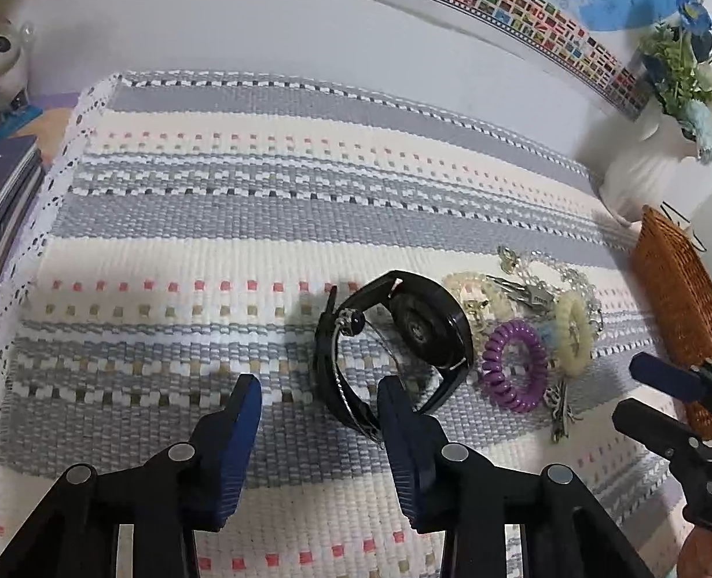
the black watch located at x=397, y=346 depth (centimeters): 17.6
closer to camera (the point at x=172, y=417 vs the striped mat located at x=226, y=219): point at x=172, y=417
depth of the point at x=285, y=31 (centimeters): 24.2
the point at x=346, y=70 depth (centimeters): 28.6
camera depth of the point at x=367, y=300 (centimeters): 15.2
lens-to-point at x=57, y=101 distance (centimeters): 20.8
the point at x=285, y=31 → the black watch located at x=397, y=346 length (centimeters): 26.8
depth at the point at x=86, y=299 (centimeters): 13.4
